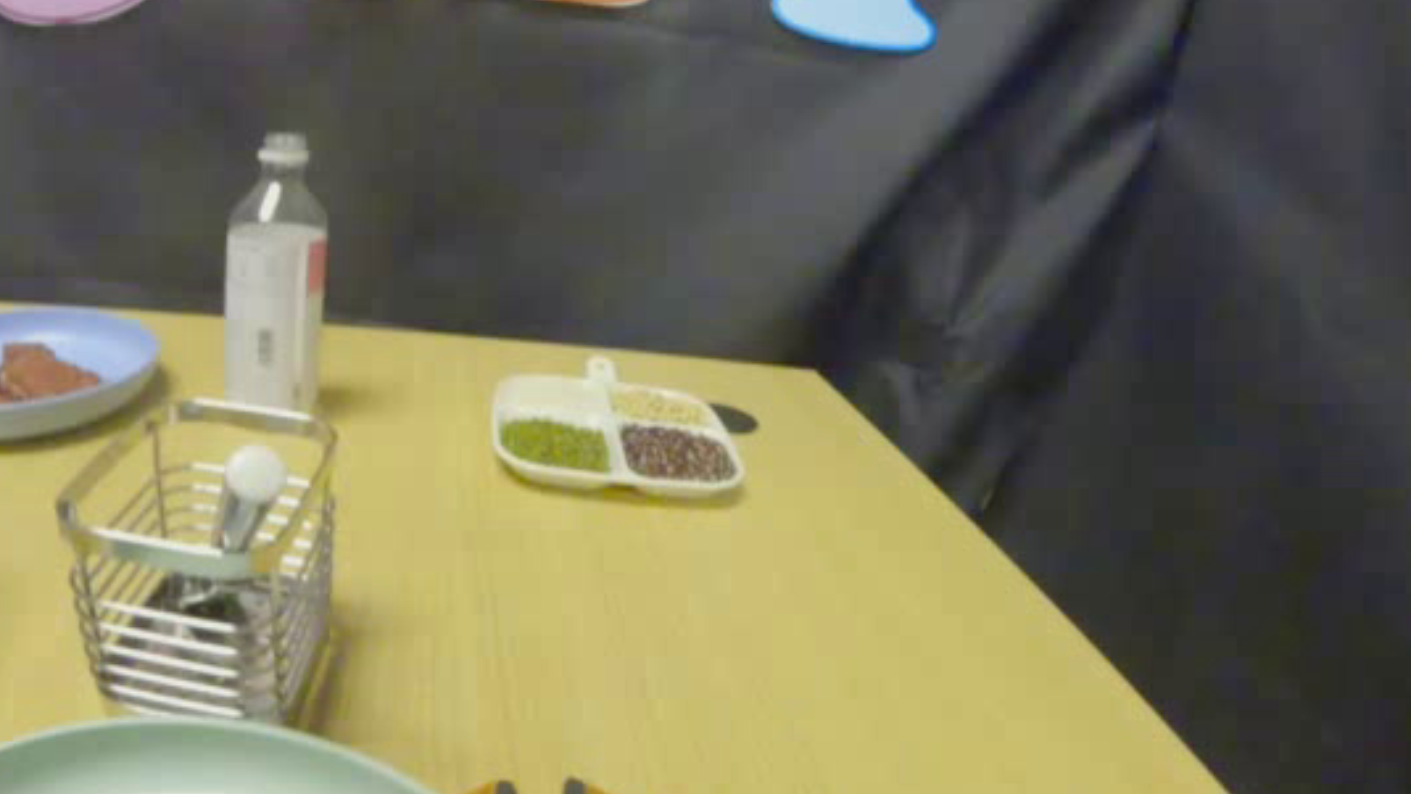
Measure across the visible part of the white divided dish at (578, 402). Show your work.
Physical size ≈ 15.9 cm
Edges: (491, 416), (727, 433)
Apparent size = √((727 − 491)² + (433 − 416)²) = 237 px
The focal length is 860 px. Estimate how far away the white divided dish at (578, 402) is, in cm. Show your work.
Distance from the camera = focal length × physical size / apparent size = 860 × 15.9 / 237 = 57.7 cm
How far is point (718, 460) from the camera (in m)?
0.543
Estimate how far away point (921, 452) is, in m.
0.884
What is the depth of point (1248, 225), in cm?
69.6
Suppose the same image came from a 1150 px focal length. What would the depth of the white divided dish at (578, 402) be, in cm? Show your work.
Distance from the camera = focal length × physical size / apparent size = 1150 × 15.9 / 237 = 77.2 cm
